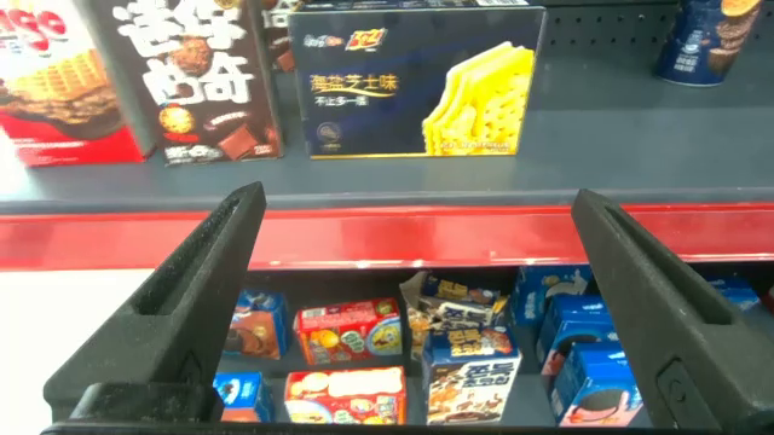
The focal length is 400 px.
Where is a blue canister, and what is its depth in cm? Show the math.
Location: (714, 22)
Opposite edges: (673, 24), (739, 51)
Apparent size = √((739 − 673)² + (51 − 24)²) = 71 px
Physical size ≈ 6.8 cm
Depth = focal length × physical size ÷ apparent size = 400 × 6.8 ÷ 71 = 38.3 cm
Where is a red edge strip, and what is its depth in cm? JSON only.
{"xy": [377, 236], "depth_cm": 26.8}
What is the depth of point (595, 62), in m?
0.486
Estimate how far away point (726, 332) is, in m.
0.074
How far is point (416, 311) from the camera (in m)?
0.529
